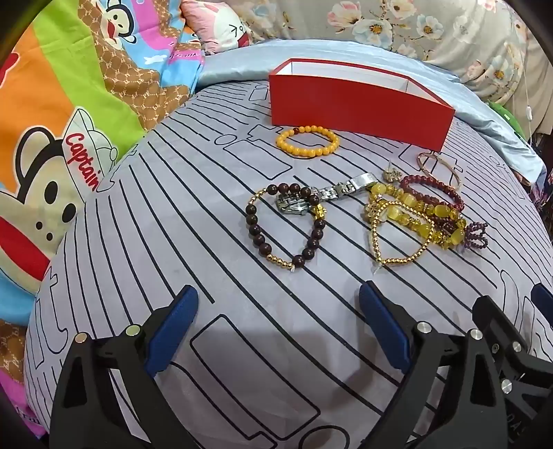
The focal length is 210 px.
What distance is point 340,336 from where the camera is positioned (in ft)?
0.323

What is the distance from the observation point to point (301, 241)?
139 millimetres

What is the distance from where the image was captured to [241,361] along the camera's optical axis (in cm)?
9.3

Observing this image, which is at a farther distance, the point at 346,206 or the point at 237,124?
the point at 237,124

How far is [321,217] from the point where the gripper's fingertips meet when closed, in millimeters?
52

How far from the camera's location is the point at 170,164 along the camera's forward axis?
0.200m

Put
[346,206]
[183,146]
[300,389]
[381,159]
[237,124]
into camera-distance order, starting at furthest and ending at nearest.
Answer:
[237,124] → [183,146] → [381,159] → [346,206] → [300,389]

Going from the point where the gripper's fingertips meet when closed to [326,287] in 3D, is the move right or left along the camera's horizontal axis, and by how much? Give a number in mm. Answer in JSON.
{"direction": "right", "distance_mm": 29}

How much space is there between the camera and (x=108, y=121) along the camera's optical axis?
204 mm

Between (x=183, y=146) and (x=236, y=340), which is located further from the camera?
(x=183, y=146)

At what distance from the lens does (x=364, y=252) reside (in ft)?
0.430

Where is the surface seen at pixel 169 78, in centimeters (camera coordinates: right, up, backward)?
(-24.9, 33.8, -36.0)

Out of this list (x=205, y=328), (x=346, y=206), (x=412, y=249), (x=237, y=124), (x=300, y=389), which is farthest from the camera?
(x=237, y=124)

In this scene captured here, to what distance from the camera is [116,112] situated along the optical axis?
230 mm

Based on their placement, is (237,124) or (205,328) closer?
(205,328)

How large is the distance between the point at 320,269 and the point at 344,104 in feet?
0.598

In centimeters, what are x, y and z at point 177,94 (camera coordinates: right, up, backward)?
(-21.2, 27.8, -35.4)

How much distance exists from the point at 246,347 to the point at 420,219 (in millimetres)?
155

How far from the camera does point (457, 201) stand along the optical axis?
0.509 feet

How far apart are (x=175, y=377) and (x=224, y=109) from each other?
332 millimetres

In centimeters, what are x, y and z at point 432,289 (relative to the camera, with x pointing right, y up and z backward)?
(10.4, -4.3, -10.9)

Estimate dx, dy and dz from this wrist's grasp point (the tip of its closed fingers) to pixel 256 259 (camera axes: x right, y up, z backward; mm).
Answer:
(-13, 13, -1)

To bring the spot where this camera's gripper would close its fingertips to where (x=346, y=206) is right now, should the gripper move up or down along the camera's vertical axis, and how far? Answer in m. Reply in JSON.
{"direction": "up", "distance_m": 0.049}

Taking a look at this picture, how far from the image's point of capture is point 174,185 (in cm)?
17.9

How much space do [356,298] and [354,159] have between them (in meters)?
0.137

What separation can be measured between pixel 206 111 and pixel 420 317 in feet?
1.178

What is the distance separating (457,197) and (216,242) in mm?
226
